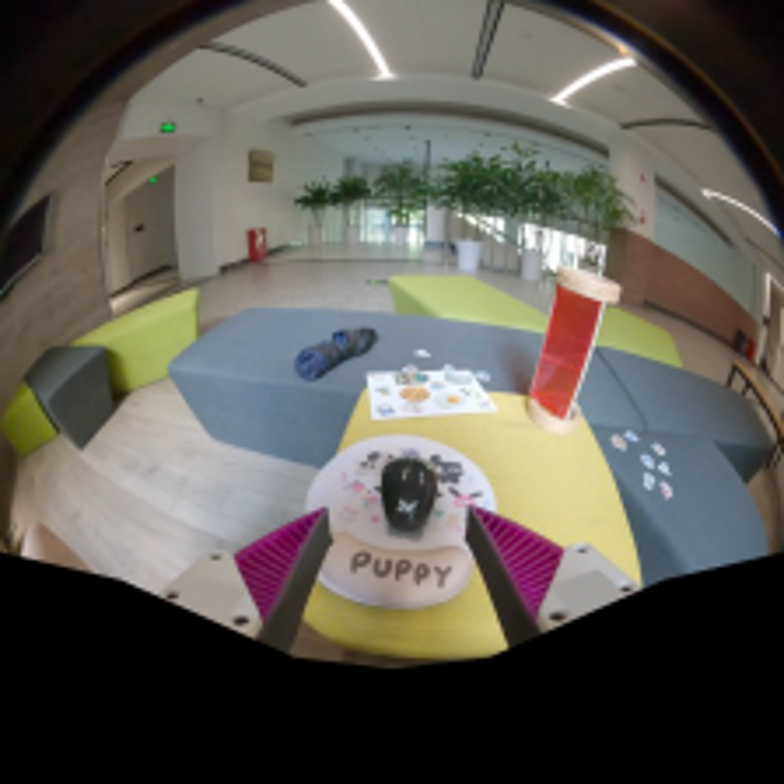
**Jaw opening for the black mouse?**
5.6 centimeters

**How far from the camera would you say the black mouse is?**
31.2 centimeters

